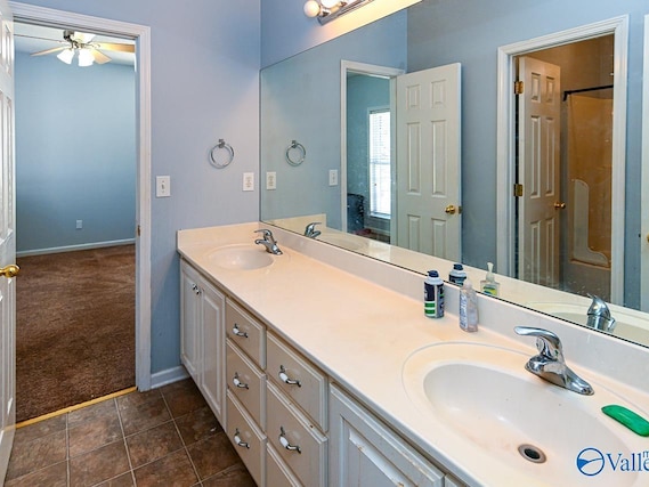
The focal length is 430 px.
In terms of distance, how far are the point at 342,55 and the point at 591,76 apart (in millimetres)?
1235

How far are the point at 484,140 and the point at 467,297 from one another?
1.81 ft

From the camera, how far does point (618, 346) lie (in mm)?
981

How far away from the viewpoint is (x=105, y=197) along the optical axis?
6.14m

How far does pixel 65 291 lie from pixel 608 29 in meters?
4.63

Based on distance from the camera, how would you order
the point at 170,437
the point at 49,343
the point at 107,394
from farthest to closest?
1. the point at 49,343
2. the point at 107,394
3. the point at 170,437

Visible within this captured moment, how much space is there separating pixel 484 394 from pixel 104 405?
79.2 inches

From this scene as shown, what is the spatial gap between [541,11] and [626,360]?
96cm

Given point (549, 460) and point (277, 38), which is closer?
point (549, 460)

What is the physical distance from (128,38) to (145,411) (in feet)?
6.30

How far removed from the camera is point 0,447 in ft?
5.00

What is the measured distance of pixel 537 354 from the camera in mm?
1074

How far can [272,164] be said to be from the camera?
2.59 m

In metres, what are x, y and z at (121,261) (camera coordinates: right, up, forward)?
(-2.60, -0.23, 5.43)

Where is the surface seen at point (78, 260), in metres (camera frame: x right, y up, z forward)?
(-3.17, -0.22, 5.46)

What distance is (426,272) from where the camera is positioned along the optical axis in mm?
1540

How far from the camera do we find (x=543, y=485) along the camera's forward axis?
0.66 meters

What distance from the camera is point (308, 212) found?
241 cm

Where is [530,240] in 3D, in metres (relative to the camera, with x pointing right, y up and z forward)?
(0.64, 0.01, 1.33)

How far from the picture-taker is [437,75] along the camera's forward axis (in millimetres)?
1571

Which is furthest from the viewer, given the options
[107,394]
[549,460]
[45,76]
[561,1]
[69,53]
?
[45,76]

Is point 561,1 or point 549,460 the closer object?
point 549,460

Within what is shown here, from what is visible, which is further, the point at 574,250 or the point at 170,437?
the point at 170,437
